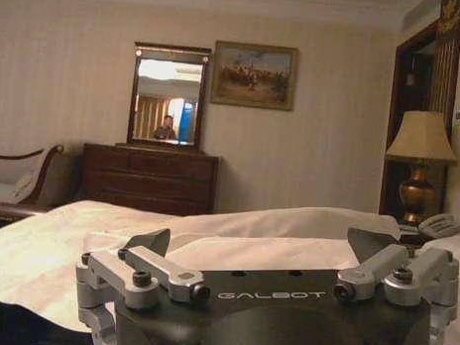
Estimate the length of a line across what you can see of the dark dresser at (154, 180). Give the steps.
Actual size ≈ 108.6 cm
Opposite edges: (84, 174), (214, 186)
Size in the image = √((214 - 84)² + (186 - 174)²) = 131 px
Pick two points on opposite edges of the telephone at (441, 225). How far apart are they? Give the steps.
Actual size ≈ 18.9 cm
Opposite edges: (420, 231), (456, 222)
Size in the image = √((456 - 420)² + (231 - 222)²) = 37 px
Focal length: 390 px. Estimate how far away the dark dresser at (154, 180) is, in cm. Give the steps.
Distance from the camera = focal length · actual size / size in the image = 390 · 108.6 / 131 = 323.3 cm
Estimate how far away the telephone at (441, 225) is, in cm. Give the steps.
Distance from the camera = focal length · actual size / size in the image = 390 · 18.9 / 37 = 199.2 cm
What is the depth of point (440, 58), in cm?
269.8
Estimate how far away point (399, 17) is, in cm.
363.1
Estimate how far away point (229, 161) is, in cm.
367.3
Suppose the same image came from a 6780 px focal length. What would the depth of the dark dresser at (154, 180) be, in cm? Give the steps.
Distance from the camera = focal length · actual size / size in the image = 6780 · 108.6 / 131 = 5620.7 cm
